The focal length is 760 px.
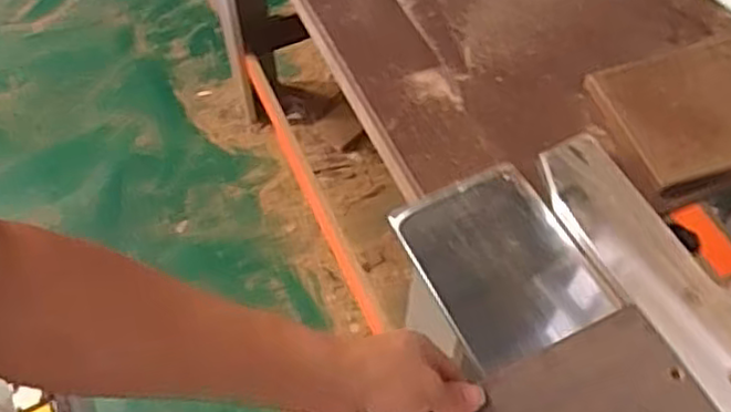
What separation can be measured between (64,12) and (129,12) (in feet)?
0.583

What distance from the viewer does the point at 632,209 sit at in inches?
26.38

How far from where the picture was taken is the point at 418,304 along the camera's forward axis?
88.6 centimetres

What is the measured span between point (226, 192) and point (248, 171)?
70 mm

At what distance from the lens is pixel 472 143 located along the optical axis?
2.470 ft

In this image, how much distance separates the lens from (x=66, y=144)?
1755 mm

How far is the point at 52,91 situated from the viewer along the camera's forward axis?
5.995 ft

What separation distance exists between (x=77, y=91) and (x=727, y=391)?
5.338 ft

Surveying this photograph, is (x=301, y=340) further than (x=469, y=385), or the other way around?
(x=469, y=385)

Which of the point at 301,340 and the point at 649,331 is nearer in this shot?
the point at 301,340

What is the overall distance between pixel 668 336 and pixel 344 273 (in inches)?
39.84

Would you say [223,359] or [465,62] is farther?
[465,62]

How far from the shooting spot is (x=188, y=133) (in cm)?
175.1

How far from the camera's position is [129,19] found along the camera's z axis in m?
1.956

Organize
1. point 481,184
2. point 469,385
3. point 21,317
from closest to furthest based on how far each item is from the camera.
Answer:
point 21,317 → point 469,385 → point 481,184

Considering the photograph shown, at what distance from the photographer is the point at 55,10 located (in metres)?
1.960

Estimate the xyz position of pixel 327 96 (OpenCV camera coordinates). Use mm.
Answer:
(-92, -262, 1777)

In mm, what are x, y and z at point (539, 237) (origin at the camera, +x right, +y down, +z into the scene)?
(155, 26, 701)

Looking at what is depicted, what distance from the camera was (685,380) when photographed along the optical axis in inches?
24.29

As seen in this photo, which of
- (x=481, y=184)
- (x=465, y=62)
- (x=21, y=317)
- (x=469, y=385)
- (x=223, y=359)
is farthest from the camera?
(x=465, y=62)

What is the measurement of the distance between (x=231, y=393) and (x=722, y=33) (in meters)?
0.650

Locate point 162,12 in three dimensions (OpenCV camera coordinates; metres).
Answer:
(-0.546, -0.518, 1.950)

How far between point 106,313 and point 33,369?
0.174 ft
